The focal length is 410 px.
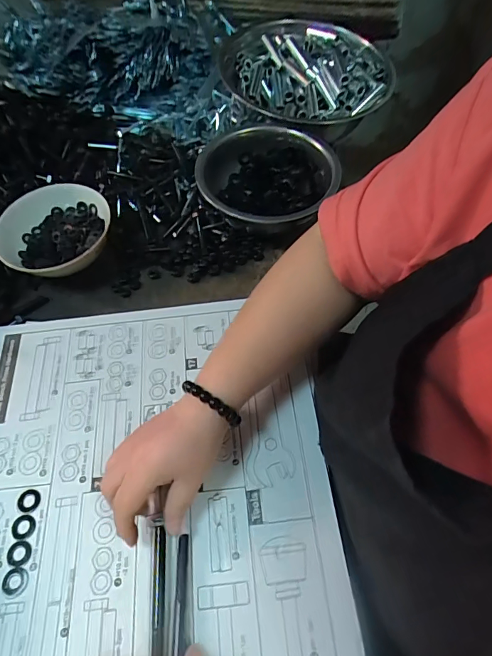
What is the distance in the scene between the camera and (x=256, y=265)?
52.3 centimetres

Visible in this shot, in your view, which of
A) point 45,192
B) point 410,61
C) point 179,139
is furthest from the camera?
point 410,61

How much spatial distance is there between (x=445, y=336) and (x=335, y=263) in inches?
4.94

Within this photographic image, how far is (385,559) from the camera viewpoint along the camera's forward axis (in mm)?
259

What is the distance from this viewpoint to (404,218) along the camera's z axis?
0.920ft

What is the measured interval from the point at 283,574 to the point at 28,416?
278mm

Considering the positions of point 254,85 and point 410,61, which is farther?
point 410,61

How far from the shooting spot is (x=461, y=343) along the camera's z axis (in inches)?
8.70

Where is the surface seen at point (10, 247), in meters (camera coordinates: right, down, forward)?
(-0.292, -0.100, 0.509)

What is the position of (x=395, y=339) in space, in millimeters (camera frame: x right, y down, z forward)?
(104, 8, 286)

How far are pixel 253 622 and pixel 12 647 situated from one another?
181mm

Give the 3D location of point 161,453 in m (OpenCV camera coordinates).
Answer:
(-0.065, 0.096, 0.316)

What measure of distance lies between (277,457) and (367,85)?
571 mm

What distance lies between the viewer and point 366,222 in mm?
314

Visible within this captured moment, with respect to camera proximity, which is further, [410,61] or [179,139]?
[410,61]

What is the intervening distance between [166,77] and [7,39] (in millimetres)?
252

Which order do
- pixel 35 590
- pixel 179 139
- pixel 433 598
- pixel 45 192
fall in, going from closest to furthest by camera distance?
pixel 433 598
pixel 35 590
pixel 45 192
pixel 179 139

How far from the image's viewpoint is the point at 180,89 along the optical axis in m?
0.71

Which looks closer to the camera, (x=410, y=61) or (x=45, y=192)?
(x=45, y=192)

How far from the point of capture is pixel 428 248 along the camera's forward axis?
0.25 metres

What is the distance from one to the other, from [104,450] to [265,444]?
0.15m

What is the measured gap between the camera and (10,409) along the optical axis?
40.8 cm

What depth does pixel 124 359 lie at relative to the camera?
0.43 m
